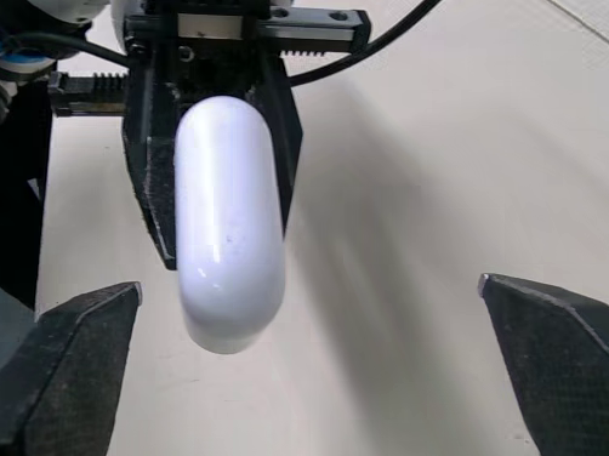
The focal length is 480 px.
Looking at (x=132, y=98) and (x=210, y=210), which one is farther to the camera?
(x=132, y=98)

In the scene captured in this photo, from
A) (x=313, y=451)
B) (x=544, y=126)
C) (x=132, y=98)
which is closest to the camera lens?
(x=132, y=98)

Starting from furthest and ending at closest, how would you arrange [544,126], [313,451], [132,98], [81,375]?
[544,126]
[313,451]
[132,98]
[81,375]

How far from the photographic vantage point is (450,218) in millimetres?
258

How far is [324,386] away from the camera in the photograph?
0.219 metres

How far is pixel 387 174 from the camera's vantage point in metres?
0.288

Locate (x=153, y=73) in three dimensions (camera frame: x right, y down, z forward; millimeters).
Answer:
(-47, -48, 145)

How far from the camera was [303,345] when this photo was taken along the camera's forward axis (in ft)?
0.768

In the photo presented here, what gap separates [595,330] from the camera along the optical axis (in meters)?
0.071

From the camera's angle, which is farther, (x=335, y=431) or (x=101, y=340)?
(x=335, y=431)

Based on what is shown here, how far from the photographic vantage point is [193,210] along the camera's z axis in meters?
0.090

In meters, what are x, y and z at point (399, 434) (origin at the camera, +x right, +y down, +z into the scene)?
(0.040, 0.088, 0.197)

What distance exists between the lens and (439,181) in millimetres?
275

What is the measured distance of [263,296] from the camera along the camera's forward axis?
0.087m

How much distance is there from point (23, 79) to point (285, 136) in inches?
8.39

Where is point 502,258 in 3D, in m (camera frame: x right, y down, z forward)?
(0.097, 0.016, 0.237)

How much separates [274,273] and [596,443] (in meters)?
0.056

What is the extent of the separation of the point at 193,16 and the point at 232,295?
97mm

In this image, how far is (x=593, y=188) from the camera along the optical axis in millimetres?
248

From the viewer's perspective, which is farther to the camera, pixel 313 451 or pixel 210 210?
pixel 313 451

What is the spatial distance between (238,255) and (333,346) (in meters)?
0.156

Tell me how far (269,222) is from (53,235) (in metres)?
0.302

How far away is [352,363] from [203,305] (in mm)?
151
